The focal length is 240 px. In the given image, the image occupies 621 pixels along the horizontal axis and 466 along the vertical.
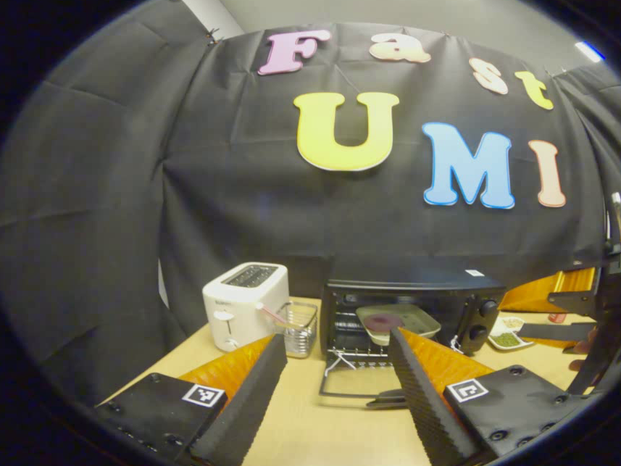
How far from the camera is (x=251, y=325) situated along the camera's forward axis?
1.365ft

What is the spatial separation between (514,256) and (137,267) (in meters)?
1.33

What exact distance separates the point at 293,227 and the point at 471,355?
650 millimetres

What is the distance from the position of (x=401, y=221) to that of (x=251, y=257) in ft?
1.67

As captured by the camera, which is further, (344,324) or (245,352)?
(344,324)

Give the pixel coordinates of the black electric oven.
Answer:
(411,302)

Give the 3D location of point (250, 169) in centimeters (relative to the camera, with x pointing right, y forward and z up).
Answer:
(-20.2, 72.4, 23.5)

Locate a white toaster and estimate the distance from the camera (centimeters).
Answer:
(245, 305), 40.3 centimeters

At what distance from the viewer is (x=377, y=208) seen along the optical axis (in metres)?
0.68

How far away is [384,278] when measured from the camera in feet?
1.36

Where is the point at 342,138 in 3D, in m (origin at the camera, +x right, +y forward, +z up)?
(0.100, 0.700, 0.352)

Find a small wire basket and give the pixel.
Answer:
(298,328)

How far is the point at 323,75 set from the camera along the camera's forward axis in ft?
2.28

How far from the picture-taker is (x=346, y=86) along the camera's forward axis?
26.89 inches

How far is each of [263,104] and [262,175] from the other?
1.071 ft

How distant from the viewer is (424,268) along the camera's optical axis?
1.548 ft

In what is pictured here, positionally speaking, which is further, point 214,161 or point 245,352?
point 214,161

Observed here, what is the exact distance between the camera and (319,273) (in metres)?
0.73

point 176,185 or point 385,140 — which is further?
point 176,185

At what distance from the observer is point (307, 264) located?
736 mm
